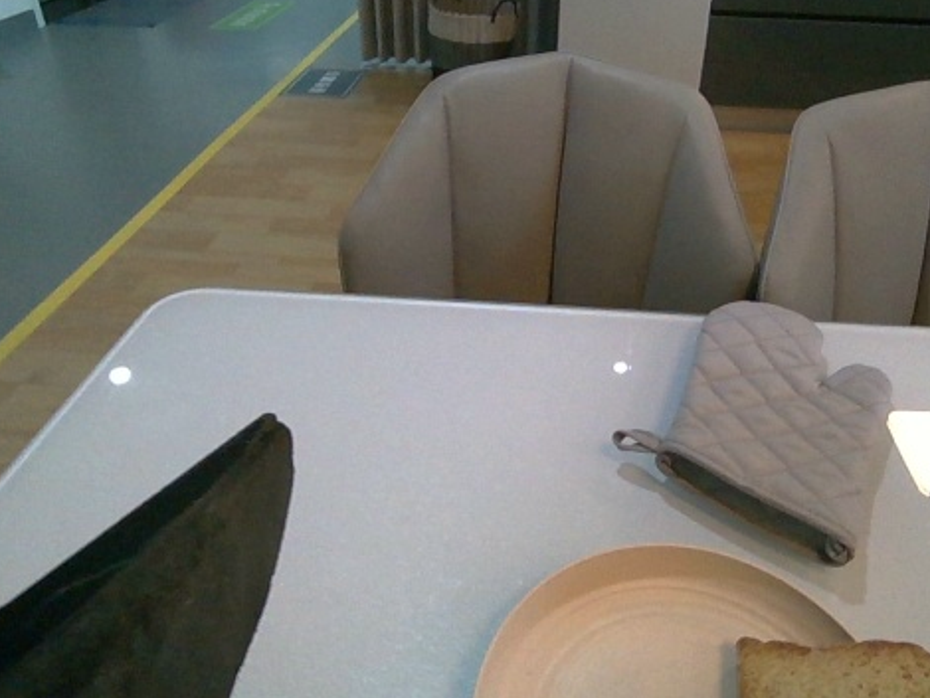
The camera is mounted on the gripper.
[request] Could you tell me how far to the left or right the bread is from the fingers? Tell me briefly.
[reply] Approximately 171 mm to the right.
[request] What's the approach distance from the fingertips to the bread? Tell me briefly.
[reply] 174 mm ahead.
